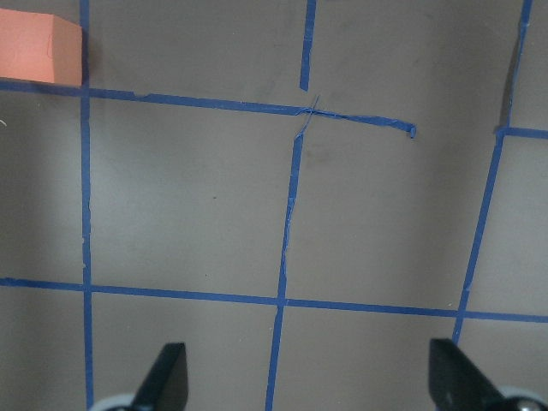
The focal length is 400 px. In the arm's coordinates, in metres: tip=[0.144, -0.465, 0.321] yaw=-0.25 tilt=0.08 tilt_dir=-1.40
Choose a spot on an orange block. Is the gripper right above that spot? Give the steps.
Orange block: at (40, 44)
Where the gripper would land: (278, 208)
Error right in the image ≈ -0.227 m
Error up in the image ≈ 0.177 m
Image right, in the arm's axes = (cos(yaw), sin(yaw)) = (cos(-0.25), sin(-0.25)) = (0.969, -0.247)
Image up, in the arm's axes = (-sin(yaw), cos(yaw)) = (0.247, 0.969)
Move = error right × image right + error up × image up = -0.227 × (0.969, -0.247) + 0.177 × (0.247, 0.969) = (-0.176, 0.228) m
Goal = tip + move = (0.144, -0.465) + (-0.176, 0.228) = (-0.032, -0.237) m
Distance to move = √((-0.176)² + 0.228²) = 0.288 m
Lined up (within 0.02 m)? 0.288 ≥ 0.02, so no
